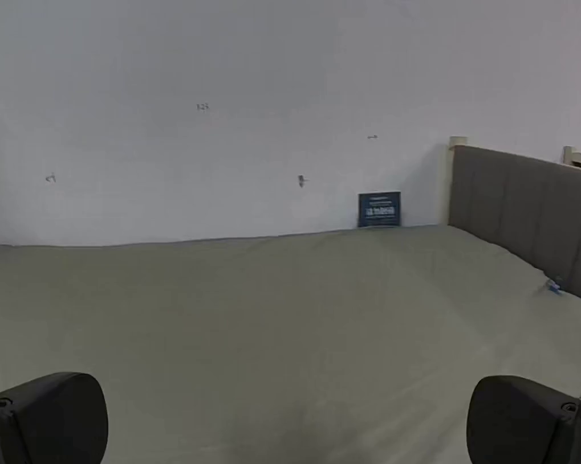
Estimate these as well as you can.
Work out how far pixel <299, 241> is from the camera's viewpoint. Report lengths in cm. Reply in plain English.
The estimated depth of pixel <299, 241> from the camera is 106.7 cm.
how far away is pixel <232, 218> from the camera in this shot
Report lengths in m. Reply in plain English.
The camera is separated from pixel <232, 218> by 1.173 m.
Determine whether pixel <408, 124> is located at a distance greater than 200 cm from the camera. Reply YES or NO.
NO
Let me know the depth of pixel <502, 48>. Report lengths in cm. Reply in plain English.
Looking through the camera, pixel <502, 48> is about 108.0 cm away.
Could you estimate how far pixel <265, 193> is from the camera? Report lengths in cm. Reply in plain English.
From where the picture was taken, pixel <265, 193> is about 116.0 cm away.
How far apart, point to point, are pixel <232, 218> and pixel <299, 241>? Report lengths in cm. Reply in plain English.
The vector from pixel <232, 218> to pixel <299, 241> has a length of 27.4 cm.
